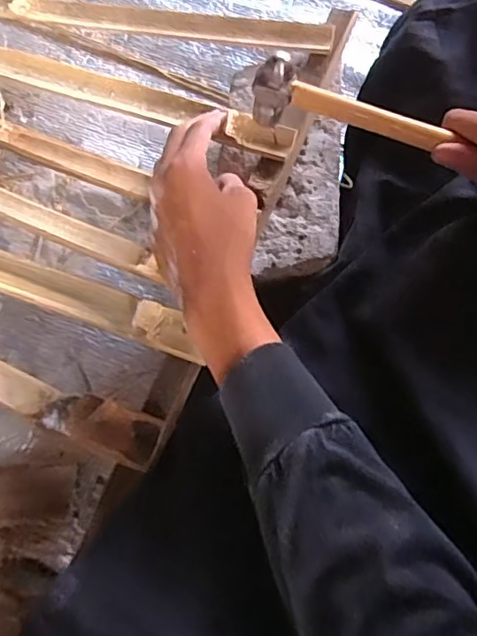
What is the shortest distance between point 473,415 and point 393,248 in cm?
13.9

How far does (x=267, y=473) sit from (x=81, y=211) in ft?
1.168

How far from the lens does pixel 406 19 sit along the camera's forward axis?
0.450 metres

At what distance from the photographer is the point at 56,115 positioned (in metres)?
0.606

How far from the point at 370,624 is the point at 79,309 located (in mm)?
308

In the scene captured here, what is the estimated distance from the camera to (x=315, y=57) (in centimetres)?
47.2

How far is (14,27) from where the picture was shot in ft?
2.071

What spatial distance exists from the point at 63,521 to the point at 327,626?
294 millimetres

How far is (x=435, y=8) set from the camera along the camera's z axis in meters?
0.432

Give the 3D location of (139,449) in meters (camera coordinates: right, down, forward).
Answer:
(-0.067, 0.084, 0.450)

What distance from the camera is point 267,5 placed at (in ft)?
1.984

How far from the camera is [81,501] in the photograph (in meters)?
0.537

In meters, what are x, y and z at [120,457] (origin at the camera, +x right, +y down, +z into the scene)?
(-0.080, 0.089, 0.451)

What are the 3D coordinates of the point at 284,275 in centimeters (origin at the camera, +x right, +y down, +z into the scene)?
(4.2, -4.3, 47.8)

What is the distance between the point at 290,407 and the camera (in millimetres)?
357

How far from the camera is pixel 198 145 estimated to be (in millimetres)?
427
